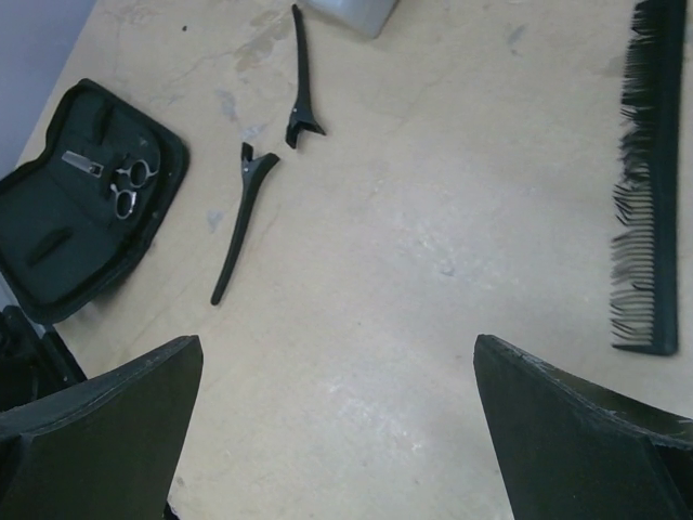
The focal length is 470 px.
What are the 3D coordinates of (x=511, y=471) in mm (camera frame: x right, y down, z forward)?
(41, 53, 117)

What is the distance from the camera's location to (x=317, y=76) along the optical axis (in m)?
0.328

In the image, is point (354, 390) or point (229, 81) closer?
point (354, 390)

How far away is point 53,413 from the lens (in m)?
0.080

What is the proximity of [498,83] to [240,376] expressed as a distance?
239mm

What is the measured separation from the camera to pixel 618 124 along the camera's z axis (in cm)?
22.6

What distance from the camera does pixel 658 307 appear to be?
0.202m

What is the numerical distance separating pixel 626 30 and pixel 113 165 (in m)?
0.394

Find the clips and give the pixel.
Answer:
(240, 222)

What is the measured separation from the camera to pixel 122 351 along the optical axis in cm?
37.8

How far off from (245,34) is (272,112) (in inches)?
3.35

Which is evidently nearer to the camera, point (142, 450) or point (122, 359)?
point (142, 450)

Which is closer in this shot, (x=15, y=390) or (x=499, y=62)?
(x=499, y=62)

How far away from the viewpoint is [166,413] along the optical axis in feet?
0.380

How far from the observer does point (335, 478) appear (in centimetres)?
26.4

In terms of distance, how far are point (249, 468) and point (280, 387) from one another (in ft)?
0.184

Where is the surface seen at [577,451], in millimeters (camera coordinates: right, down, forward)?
(42, 35, 84)

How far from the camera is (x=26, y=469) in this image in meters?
0.065

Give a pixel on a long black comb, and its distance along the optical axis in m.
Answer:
(656, 184), 0.211 m
